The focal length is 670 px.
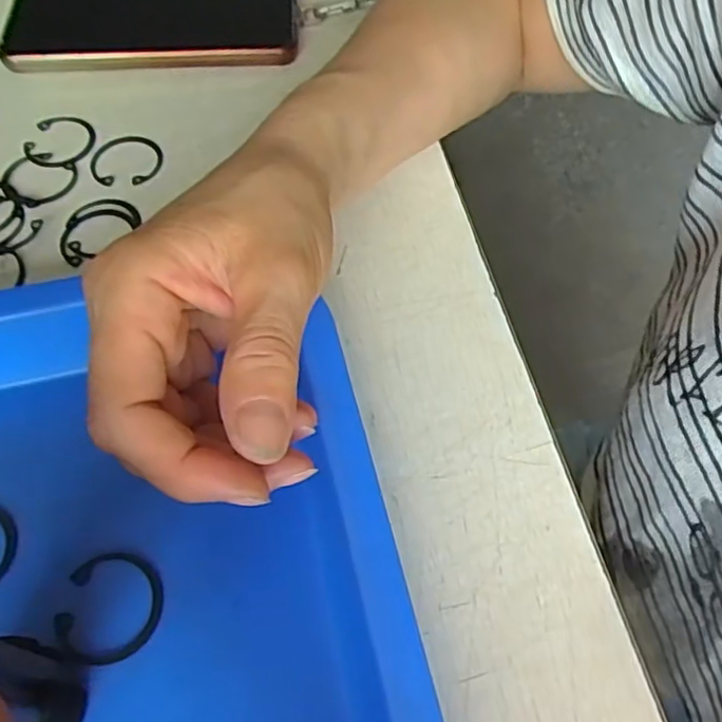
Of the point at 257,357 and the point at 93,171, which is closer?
the point at 257,357

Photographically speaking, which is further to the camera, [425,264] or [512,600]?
[425,264]

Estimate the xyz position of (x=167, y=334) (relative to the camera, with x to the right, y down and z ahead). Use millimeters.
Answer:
(-53, -7, 184)

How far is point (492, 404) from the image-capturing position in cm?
26.8

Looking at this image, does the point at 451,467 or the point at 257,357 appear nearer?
the point at 257,357

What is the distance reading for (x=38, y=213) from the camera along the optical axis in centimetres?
31.7

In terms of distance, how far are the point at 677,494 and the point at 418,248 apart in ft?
0.491

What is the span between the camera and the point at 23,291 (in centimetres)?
25.6

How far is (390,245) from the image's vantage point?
309mm

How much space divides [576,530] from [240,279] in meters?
0.150

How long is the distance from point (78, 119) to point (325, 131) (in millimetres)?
188

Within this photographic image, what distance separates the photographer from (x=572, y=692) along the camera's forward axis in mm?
215

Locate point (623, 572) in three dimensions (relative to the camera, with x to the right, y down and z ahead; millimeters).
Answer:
(105, 85, 267)

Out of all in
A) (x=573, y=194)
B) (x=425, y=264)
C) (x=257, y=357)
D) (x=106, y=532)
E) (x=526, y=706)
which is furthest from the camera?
(x=573, y=194)

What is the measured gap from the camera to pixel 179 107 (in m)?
0.359

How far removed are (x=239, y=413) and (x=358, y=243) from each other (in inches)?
6.23

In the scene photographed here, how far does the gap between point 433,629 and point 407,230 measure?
0.578 feet

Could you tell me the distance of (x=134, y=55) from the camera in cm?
36.2

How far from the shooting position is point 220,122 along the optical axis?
355 millimetres

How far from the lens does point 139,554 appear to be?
0.235 meters

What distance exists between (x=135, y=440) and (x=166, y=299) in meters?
0.040

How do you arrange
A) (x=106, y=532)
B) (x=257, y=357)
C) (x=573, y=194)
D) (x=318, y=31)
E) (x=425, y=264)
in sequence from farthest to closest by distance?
1. (x=573, y=194)
2. (x=318, y=31)
3. (x=425, y=264)
4. (x=106, y=532)
5. (x=257, y=357)

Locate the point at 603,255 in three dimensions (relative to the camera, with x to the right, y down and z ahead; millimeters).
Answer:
(452, -196, 1244)
